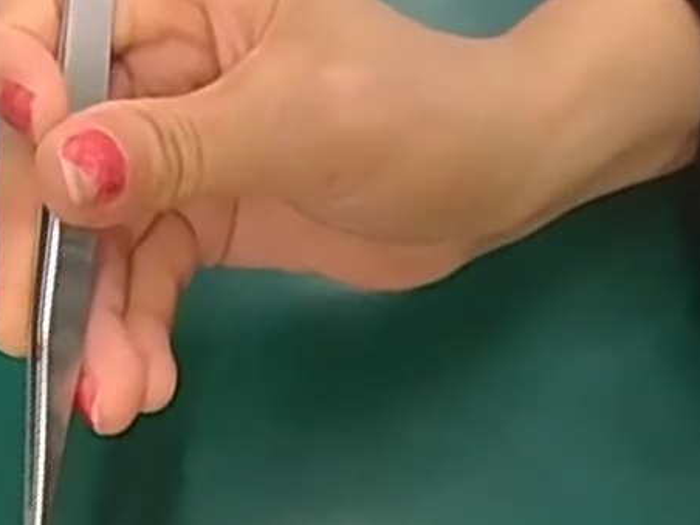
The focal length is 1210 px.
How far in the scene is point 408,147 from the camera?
0.711 ft

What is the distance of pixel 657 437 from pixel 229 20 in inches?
5.76

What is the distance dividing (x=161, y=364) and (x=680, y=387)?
0.453ft

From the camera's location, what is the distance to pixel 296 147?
20.9 cm

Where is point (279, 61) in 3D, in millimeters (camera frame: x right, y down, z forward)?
(-13, -36, 213)

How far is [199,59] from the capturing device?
225mm

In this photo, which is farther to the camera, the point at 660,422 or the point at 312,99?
the point at 660,422

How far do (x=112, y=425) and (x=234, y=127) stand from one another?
0.055 meters

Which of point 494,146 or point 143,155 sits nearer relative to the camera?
point 143,155

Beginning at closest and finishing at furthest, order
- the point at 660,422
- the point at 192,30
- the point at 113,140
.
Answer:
the point at 113,140
the point at 192,30
the point at 660,422

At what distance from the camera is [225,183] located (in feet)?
0.685

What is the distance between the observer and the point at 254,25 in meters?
0.218

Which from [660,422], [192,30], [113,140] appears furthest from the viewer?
[660,422]

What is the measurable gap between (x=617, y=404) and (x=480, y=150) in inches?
3.65

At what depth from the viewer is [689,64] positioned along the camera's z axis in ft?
0.868

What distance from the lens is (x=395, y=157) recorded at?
8.47 inches

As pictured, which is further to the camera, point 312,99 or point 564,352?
point 564,352

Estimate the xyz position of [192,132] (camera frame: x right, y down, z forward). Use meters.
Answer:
(-0.027, -0.022, 0.205)

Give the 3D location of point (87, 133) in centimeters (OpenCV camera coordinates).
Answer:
(-4.3, -2.1, 19.4)

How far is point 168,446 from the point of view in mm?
280

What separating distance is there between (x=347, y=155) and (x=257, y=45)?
0.089 feet

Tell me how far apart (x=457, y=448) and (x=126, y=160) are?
12.9 cm

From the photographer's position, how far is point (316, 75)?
0.210 metres
